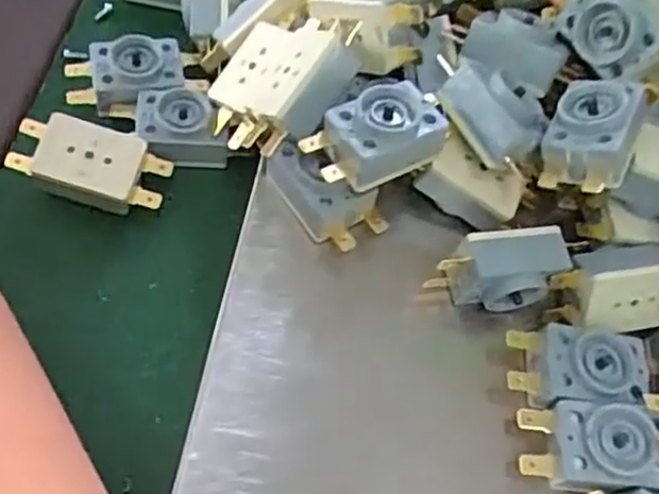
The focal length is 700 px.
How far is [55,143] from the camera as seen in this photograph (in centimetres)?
26.0

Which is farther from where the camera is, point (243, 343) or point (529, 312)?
point (529, 312)

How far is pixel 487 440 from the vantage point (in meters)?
0.247

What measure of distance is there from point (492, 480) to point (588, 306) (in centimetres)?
7.0

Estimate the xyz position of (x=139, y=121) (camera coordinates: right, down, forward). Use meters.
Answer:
(-0.076, -0.050, 0.279)

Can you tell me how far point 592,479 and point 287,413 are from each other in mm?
99

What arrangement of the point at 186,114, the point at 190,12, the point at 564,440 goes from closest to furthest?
the point at 564,440
the point at 186,114
the point at 190,12

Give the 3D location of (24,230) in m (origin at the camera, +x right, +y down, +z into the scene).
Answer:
(-0.117, -0.007, 0.267)

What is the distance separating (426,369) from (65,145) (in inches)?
6.14

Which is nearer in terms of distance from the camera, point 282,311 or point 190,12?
point 282,311

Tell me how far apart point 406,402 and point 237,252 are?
0.080 meters

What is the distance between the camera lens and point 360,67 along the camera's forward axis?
0.850 feet

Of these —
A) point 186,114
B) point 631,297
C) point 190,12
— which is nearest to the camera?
point 631,297

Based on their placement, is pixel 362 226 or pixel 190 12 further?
pixel 190 12

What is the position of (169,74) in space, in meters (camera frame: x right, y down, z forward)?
(-0.066, -0.071, 0.289)

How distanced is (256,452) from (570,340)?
113 mm

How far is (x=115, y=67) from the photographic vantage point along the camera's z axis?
28.4cm

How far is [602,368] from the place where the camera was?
239 mm

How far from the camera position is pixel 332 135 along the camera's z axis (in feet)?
0.785

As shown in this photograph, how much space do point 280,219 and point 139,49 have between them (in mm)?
96

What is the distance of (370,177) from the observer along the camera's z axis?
24.0cm

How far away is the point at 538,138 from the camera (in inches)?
9.68

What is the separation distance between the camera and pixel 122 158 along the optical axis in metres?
0.260
